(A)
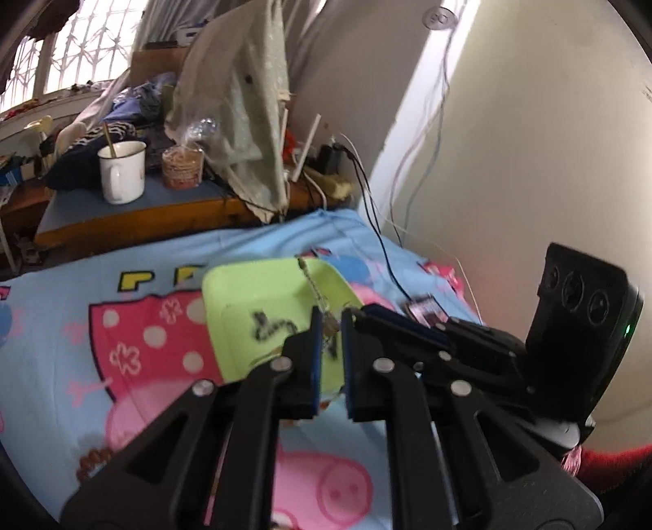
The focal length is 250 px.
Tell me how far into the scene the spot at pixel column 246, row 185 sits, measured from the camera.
0.430m.
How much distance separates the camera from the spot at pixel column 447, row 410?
0.060m.
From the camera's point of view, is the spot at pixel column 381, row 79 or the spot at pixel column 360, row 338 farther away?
The spot at pixel column 381, row 79.
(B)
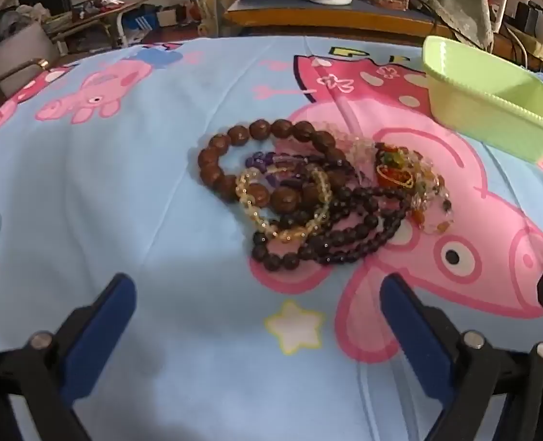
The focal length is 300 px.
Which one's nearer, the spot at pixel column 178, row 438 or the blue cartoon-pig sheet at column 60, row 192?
The spot at pixel column 178, row 438.
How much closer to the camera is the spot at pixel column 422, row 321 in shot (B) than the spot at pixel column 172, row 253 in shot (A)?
0.245m.
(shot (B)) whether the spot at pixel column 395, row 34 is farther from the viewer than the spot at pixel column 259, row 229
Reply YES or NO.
YES.
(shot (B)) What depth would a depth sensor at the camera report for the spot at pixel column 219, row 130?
0.231m.
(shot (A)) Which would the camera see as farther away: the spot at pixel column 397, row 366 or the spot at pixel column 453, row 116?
The spot at pixel column 453, row 116.
